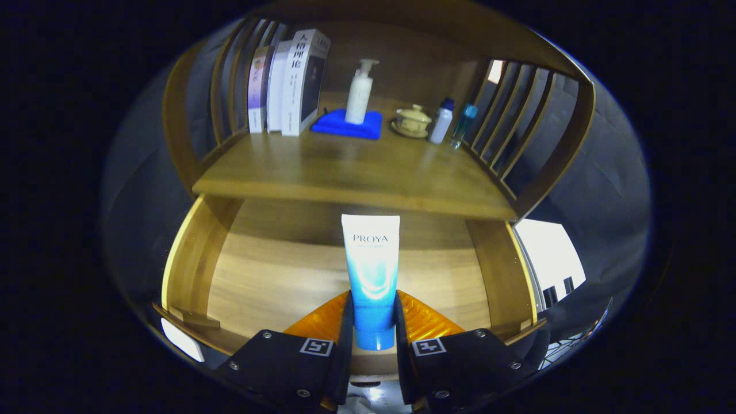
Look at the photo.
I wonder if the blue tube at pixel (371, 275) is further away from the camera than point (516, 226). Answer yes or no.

no

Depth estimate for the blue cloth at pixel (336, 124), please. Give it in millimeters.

321 mm

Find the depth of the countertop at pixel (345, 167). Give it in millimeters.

264 mm

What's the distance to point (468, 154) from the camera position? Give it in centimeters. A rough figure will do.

41 cm

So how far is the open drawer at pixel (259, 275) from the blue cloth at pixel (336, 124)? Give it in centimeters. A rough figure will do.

34 cm

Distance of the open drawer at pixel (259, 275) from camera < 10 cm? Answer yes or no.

no

